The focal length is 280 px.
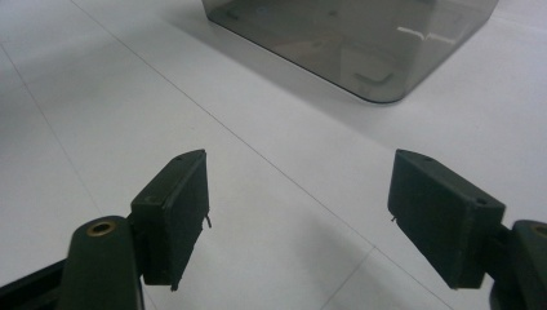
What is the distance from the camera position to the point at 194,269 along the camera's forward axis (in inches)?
5.40

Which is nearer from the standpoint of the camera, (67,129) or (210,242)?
(210,242)

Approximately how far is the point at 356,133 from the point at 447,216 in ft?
0.36

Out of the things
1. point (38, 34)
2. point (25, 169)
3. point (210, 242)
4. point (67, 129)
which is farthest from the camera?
point (38, 34)

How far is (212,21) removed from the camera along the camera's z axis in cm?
28.8

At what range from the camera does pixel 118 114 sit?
0.705 feet

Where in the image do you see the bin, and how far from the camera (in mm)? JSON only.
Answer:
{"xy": [361, 45], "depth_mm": 173}

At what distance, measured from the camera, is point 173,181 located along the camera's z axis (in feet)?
0.25

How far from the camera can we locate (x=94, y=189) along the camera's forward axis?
0.17m

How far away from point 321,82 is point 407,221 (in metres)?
0.14

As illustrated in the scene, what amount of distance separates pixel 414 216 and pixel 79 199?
18.3cm

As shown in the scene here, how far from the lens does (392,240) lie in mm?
136

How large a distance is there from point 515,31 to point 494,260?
25.1 centimetres

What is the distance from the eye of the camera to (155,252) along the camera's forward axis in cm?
6.9

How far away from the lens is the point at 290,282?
12.9cm

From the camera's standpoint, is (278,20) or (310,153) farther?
(278,20)

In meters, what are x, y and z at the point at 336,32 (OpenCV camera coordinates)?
(0.041, -0.078, 0.180)

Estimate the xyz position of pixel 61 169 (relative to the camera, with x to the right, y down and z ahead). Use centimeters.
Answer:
(-14.2, 1.0, 18.6)
